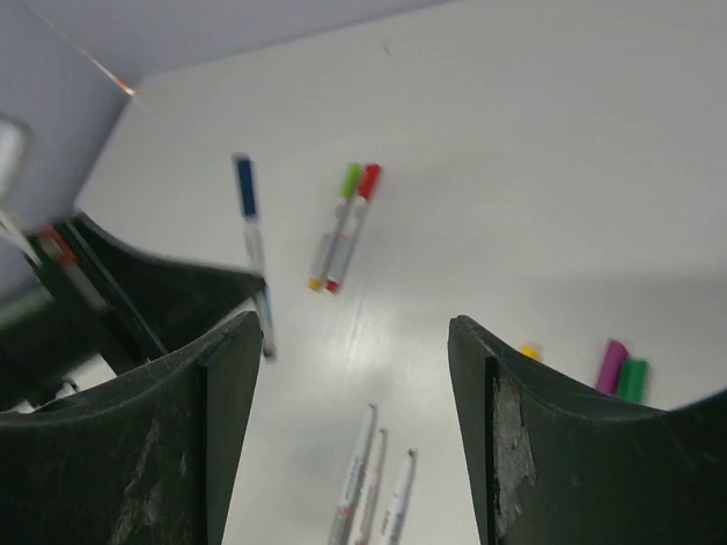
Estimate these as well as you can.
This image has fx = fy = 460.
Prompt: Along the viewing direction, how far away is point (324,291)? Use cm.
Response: 43.5

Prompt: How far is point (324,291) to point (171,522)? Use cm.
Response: 35.1

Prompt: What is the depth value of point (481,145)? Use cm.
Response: 43.4

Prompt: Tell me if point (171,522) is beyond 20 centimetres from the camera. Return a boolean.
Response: False

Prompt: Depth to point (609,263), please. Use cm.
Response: 33.7

